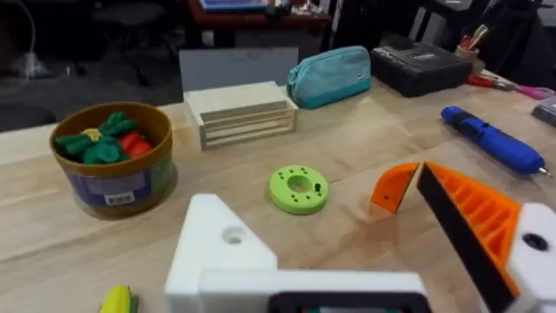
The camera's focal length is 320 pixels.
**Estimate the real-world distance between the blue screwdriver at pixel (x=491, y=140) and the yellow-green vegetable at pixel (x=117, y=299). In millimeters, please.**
651

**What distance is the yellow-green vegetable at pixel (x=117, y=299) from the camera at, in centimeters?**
30.9

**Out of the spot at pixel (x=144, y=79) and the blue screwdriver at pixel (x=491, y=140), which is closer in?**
blue screwdriver at pixel (x=491, y=140)

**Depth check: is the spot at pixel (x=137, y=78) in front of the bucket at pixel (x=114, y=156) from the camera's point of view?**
No

